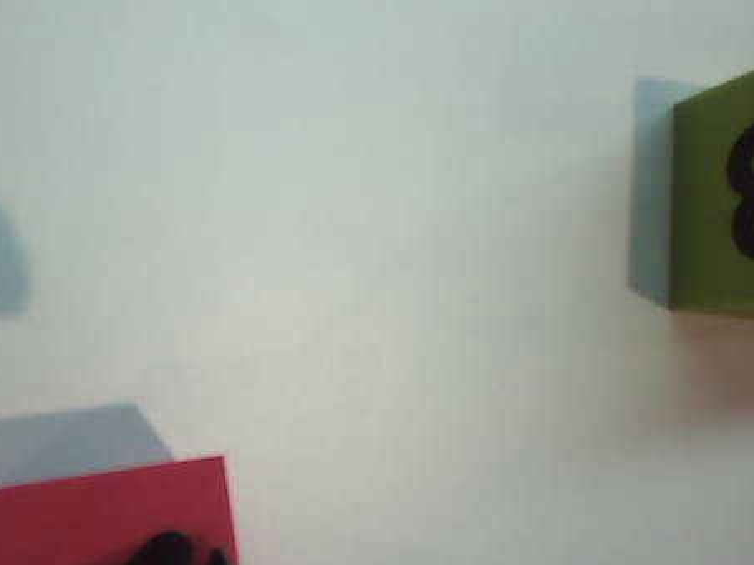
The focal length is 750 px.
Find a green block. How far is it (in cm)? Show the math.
Location: (726, 227)
Edges: (726, 83), (726, 313)
Apparent span = 313 − 83 = 230 px
Actual span ≈ 5.2 cm
Depth = focal length × actual span / apparent span = 750 × 5.2 / 230 = 17.0 cm
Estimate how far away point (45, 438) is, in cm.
15.5
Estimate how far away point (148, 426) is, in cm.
15.9
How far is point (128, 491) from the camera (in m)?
0.11
